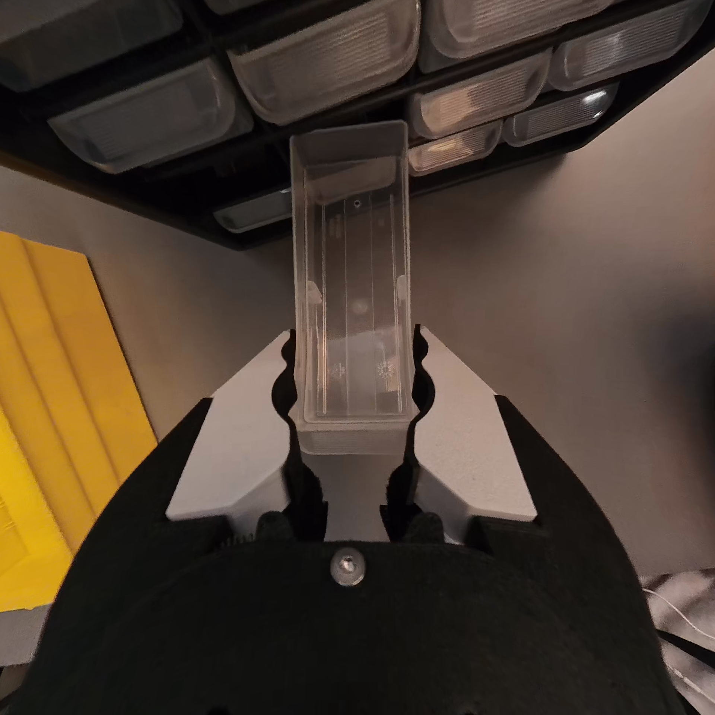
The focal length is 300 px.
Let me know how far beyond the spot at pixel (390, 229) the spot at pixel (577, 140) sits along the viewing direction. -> Roughly 5 centimeters.
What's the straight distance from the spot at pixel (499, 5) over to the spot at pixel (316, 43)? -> Roughly 5 centimeters.
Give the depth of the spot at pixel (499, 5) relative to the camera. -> Roughly 9 centimeters.
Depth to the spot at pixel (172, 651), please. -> Roughly 4 centimeters.
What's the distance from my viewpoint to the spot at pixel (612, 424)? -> Roughly 25 centimeters.
